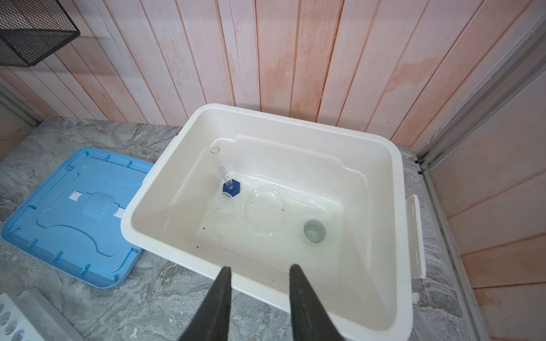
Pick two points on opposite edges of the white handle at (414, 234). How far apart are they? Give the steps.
Actual span ≈ 9.1 cm
Opposite edges: (412, 195), (418, 277)
Span in the image = √((418 − 412)² + (277 − 195)²) = 82 px
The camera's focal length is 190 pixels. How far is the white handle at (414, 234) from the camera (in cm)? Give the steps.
Depth = focal length × actual span ÷ span in the image = 190 × 9.1 ÷ 82 = 21.1 cm
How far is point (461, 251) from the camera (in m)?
0.385
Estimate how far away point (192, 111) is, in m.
0.517
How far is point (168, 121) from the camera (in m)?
0.560
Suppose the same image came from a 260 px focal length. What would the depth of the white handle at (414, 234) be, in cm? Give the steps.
Depth = focal length × actual span ÷ span in the image = 260 × 9.1 ÷ 82 = 28.9 cm
